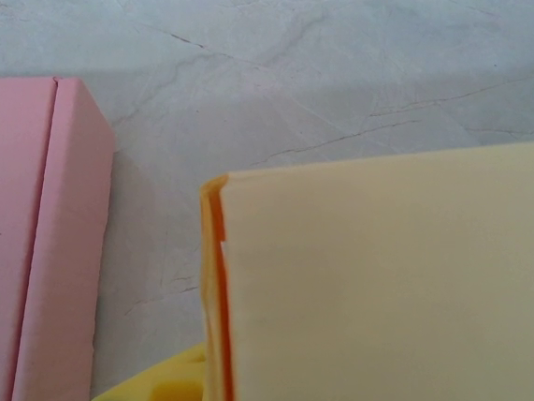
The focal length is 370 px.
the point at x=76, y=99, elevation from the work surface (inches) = 1.8
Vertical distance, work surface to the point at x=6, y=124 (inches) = 1.8
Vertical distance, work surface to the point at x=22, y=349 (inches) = 1.7
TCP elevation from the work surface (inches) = 1.6
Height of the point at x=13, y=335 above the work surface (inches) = 1.7
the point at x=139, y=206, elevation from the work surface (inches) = 0.0
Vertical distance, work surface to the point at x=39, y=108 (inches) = 1.8
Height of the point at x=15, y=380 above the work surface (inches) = 1.7
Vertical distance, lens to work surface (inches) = 5.5
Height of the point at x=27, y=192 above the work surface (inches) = 1.7
